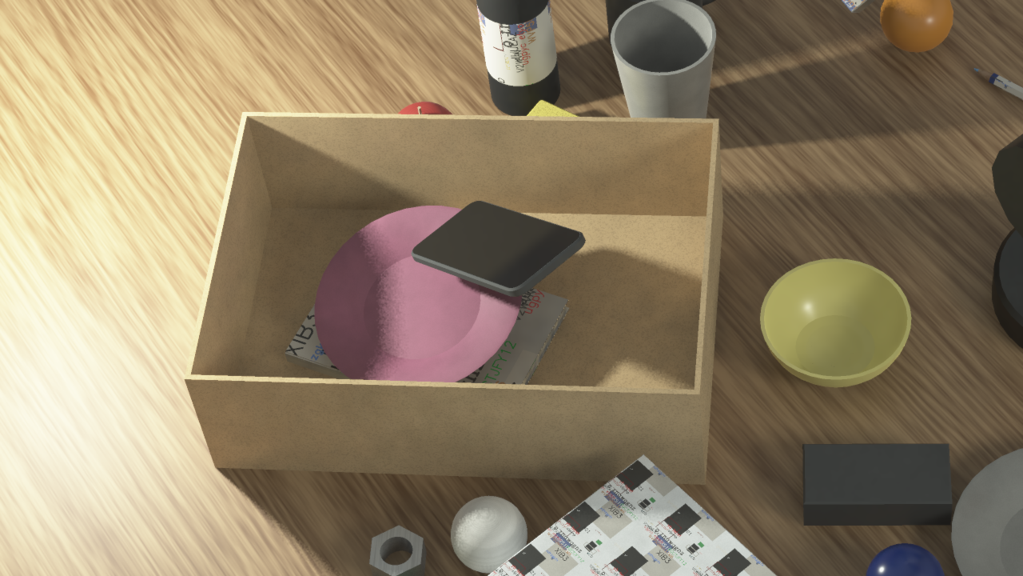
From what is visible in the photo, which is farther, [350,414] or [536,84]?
[536,84]

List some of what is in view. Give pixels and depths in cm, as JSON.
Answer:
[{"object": "cup", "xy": [663, 50], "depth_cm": 207.3}, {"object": "block", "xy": [877, 484], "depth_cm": 183.1}]

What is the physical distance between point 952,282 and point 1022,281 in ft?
0.219

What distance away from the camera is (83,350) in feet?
6.617

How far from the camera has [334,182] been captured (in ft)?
6.720

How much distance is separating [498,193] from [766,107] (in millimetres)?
246

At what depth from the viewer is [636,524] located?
5.900ft

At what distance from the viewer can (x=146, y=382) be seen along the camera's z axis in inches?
78.38

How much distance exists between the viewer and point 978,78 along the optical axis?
209.8 centimetres

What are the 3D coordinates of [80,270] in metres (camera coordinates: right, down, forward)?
(-0.357, -0.015, 2.067)

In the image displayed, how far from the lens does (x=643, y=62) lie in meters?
2.075

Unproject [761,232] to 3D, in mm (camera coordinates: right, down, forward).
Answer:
(202, -45, 2022)

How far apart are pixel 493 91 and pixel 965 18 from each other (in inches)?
16.18

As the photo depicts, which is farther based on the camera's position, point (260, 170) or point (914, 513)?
point (260, 170)

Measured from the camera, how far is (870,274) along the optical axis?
1939 mm

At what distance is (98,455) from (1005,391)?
70.4 cm

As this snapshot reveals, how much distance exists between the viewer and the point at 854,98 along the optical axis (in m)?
2.098
